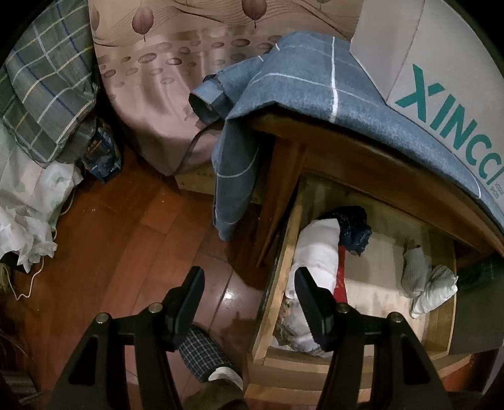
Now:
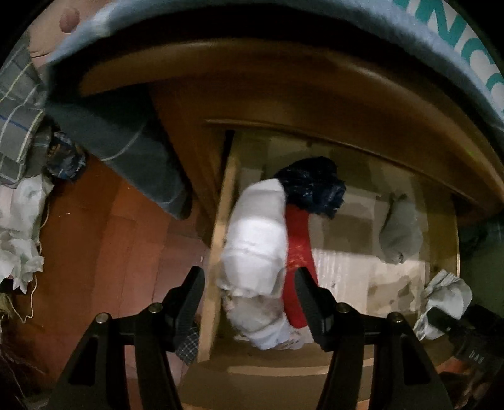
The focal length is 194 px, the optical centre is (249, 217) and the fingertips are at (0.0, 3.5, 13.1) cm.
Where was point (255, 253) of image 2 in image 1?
[325, 268]
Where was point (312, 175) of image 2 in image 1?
[349, 219]
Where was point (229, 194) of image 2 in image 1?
[298, 225]
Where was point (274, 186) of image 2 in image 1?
[334, 224]
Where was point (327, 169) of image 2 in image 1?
[360, 216]
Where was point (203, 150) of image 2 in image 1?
[289, 188]
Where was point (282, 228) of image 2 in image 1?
[337, 255]
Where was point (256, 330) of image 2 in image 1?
[304, 334]
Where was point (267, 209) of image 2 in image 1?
[329, 240]
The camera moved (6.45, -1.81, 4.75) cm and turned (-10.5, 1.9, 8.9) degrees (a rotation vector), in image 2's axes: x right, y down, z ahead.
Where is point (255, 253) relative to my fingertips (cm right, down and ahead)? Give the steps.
Same point in image 1: (325, 268)
Lens distortion: too large to triangulate
Depth ≈ 12.8 cm
Right of the camera = (x − centre x) × depth / focal length = (255 − 249) × 12.8 / 194 = 0.4 cm
Down from the camera = (y − centre y) × depth / focal length = (253 − 217) × 12.8 / 194 = 2.4 cm
Offset = (right, down, depth) − fingertips = (0.4, 2.4, 12.8) − (0.0, 3.5, 13.1) = (0.4, -1.1, -0.3) cm
Is that point where the fingertips would close? maybe
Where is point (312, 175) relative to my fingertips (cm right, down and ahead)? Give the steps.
Same point in image 1: (349, 219)
Lens distortion: too large to triangulate
Depth ≈ 21.6 cm
Right of the camera ≈ 7.4 cm
Down from the camera ≈ -5.0 cm
Offset = (right, down, depth) − fingertips = (7.4, -5.0, 21.6) − (0.0, 3.5, 13.1) = (7.4, -8.5, 8.5) cm
Is that point where the fingertips would close? no
